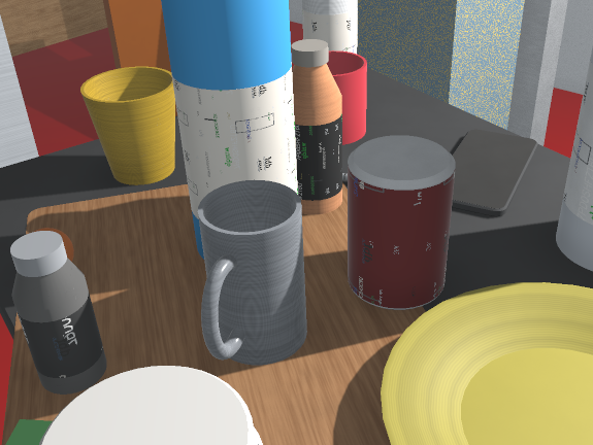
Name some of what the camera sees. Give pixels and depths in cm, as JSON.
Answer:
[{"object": "can", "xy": [398, 220], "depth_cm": 47.0}, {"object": "bottle", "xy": [56, 314], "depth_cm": 42.7}, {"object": "mug", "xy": [253, 272], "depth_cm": 43.3}]

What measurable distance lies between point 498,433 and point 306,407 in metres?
0.117

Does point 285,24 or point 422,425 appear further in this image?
point 285,24

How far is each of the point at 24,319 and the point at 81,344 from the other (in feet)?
0.127

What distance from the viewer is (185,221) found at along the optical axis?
0.630 m

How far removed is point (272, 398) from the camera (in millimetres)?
451

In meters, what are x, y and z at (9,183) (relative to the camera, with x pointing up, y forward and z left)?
(0.038, 0.702, 0.285)

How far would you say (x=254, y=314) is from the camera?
452mm

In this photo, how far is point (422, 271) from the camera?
49.6cm

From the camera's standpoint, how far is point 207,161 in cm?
51.5

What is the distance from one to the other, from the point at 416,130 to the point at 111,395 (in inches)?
21.91

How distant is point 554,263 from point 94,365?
355mm

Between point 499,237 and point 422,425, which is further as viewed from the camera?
point 499,237

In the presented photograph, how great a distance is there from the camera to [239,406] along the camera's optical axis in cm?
26.6

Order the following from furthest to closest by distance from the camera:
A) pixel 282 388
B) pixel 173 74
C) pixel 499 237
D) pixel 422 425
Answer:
pixel 499 237, pixel 173 74, pixel 282 388, pixel 422 425

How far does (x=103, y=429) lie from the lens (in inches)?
10.23

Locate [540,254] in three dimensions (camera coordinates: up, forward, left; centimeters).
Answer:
(-2.6, 56.7, -19.7)

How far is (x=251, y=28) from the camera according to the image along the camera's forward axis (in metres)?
0.461
